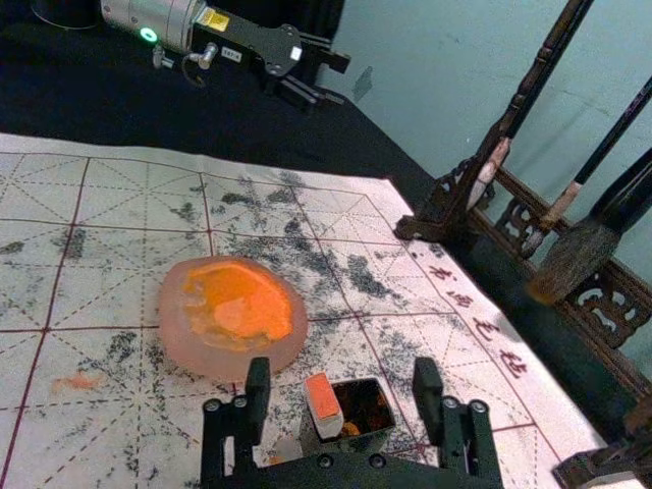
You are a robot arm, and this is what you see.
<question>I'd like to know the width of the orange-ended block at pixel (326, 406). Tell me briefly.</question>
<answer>Something like 11 mm.</answer>
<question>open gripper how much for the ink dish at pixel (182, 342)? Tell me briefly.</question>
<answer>That'd be about 91 mm.</answer>
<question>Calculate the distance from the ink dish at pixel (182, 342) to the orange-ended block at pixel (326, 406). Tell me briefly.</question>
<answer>Straight line: 109 mm.</answer>
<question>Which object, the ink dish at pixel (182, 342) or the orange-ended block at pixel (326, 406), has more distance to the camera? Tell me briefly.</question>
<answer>That's the ink dish.</answer>
